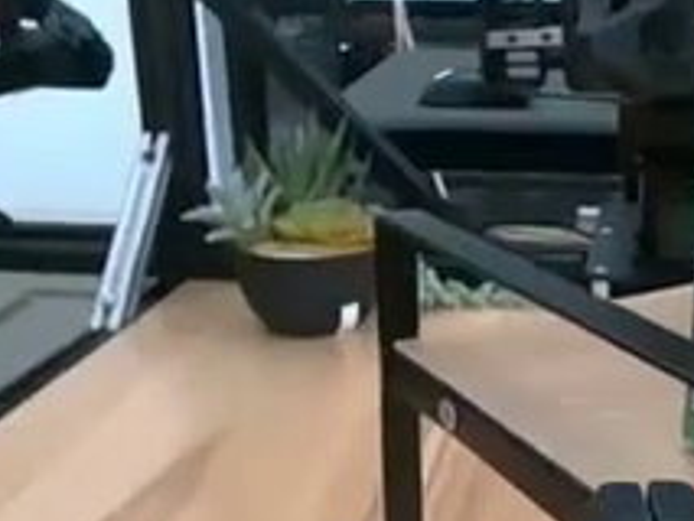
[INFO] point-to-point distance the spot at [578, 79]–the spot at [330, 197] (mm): 208
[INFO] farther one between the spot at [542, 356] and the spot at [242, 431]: spot at [242, 431]
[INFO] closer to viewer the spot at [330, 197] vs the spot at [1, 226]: spot at [330, 197]
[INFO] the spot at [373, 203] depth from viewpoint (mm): 768
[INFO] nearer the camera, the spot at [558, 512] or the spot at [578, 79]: spot at [558, 512]
